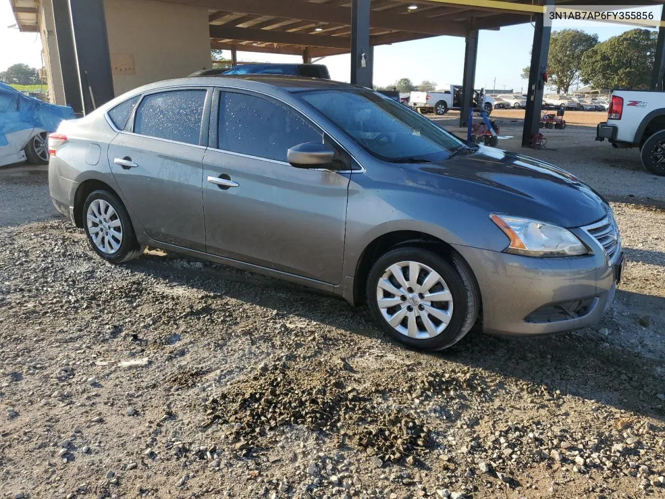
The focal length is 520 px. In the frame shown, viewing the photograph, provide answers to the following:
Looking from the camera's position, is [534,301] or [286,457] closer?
[286,457]

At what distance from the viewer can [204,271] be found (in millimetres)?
4809

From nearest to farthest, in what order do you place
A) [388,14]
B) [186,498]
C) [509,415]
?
[186,498] < [509,415] < [388,14]

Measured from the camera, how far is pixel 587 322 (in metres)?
3.13

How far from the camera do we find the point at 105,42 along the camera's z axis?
31.0 feet

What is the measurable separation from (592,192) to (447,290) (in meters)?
1.46

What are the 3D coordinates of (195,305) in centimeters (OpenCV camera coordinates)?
(-107, 43, 405)

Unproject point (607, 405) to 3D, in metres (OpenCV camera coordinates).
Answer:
(1.50, 0.86, 2.86)

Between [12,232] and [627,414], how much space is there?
20.4 feet

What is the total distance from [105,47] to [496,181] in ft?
28.3

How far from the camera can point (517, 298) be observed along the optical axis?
2.99 m

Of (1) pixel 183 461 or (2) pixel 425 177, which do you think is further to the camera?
(2) pixel 425 177

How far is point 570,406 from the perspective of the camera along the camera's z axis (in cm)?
286

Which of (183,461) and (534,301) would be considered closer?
(183,461)

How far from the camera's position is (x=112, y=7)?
45.8 feet

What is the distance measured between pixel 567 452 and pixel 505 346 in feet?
3.50

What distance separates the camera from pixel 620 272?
11.0 feet

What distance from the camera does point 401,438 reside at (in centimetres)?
255

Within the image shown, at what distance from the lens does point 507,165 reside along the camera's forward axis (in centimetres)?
379

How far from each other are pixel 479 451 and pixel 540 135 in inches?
552

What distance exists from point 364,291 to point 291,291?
92 centimetres

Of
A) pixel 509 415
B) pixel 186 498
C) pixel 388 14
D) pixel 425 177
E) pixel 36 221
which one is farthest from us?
pixel 388 14

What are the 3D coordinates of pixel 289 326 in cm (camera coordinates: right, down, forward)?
(-31, 55, 372)
